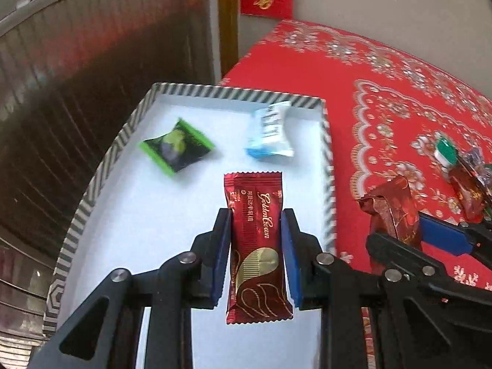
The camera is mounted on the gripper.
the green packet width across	0.04m
